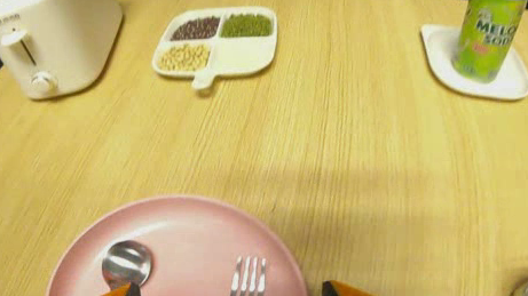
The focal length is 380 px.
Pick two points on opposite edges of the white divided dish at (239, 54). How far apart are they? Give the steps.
Actual span ≈ 16.6 cm
Opposite edges: (154, 52), (275, 45)
Span in pixels = √((275 − 154)² + (52 − 45)²) = 121 px
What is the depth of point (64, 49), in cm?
41.7
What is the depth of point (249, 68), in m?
0.45
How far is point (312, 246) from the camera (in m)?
0.30
